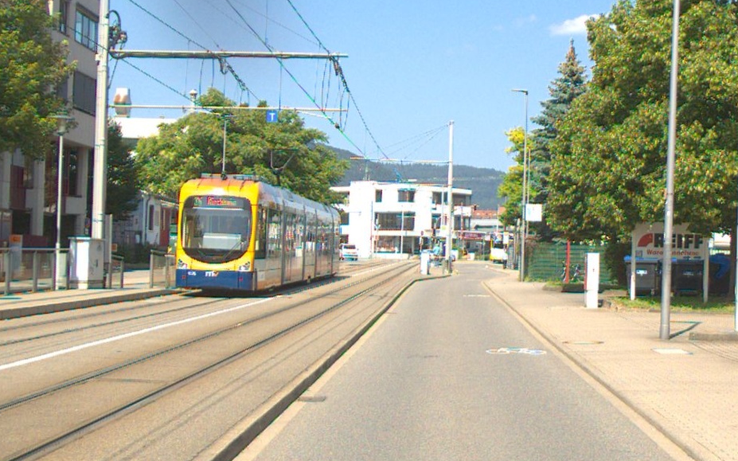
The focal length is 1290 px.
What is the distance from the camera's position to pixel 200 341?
62.4ft

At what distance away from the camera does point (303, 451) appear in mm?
9826

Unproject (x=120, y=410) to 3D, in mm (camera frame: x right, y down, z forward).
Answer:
(-2117, 1466, 11132)

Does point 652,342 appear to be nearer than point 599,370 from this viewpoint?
No

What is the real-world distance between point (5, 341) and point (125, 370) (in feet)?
14.2

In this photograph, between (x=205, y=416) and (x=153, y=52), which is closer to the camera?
(x=205, y=416)

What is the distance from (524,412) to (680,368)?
508cm

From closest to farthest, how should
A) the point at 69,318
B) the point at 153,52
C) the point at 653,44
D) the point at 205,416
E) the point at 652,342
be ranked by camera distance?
the point at 205,416, the point at 652,342, the point at 69,318, the point at 653,44, the point at 153,52

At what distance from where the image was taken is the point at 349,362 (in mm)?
17943

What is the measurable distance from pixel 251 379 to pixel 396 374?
2665 millimetres

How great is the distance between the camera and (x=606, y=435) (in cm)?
1064

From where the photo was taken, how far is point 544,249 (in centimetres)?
6437

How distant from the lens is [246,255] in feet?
121

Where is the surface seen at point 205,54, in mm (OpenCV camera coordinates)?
(-4692, -4824, 37423)

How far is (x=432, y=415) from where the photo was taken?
11911 mm

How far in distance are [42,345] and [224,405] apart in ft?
21.7

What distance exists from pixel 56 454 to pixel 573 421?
16.1 feet

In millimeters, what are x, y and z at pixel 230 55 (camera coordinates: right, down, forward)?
(-3958, -4804, 37365)

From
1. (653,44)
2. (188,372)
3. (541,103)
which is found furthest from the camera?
(541,103)

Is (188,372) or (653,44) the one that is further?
(653,44)

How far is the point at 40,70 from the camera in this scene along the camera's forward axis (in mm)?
38092

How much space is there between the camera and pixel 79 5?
237 feet

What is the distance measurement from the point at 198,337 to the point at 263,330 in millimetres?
2655
